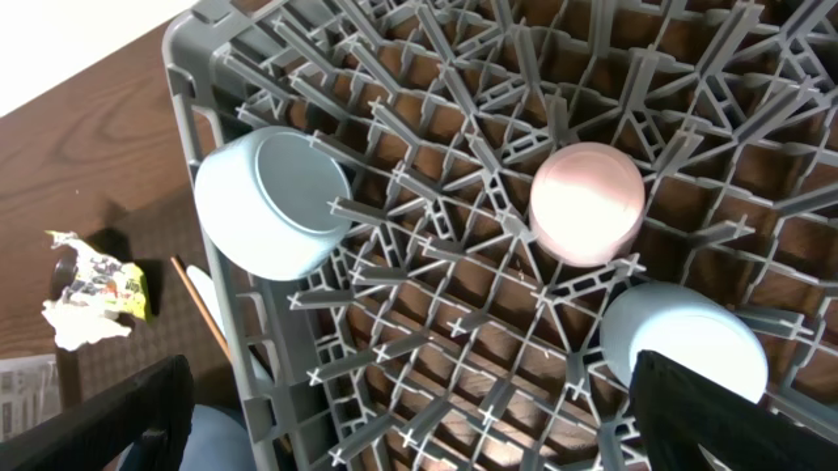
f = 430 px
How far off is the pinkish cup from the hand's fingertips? 16.6cm
